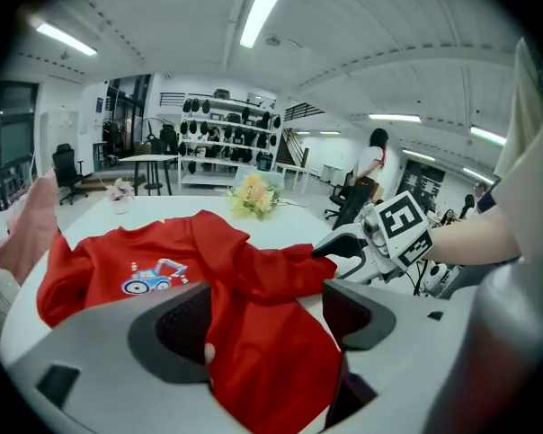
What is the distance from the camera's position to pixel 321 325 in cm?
14.8

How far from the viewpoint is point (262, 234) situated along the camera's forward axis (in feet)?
1.117

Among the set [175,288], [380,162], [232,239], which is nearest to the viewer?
[175,288]

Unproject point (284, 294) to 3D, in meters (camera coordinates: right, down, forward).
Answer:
(0.018, 0.107, 0.173)

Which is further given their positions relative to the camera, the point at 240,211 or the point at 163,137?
the point at 163,137

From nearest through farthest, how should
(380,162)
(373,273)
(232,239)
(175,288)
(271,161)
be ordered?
1. (175,288)
2. (373,273)
3. (232,239)
4. (380,162)
5. (271,161)

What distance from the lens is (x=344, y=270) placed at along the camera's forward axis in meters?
0.267

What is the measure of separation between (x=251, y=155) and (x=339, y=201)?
2.043 m

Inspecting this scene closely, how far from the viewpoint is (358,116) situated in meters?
2.969

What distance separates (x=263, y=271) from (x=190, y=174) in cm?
323.4

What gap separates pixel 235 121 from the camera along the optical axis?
2342mm

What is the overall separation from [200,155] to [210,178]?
1.890 ft

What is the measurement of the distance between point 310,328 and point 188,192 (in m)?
2.787

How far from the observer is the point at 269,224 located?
15.28 inches

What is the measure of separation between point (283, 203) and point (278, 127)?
276.1cm

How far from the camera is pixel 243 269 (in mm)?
194

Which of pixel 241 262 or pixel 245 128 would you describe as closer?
pixel 241 262

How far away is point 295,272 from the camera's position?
0.206 m

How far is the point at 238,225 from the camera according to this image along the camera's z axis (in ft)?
1.165

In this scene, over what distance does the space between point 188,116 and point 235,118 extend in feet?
2.953

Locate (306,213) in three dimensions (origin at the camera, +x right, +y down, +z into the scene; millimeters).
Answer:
(132, -14, 509)

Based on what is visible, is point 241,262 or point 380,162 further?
point 380,162

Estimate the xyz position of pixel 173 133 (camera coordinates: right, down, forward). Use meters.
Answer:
(-2.219, -1.890, 2.396)
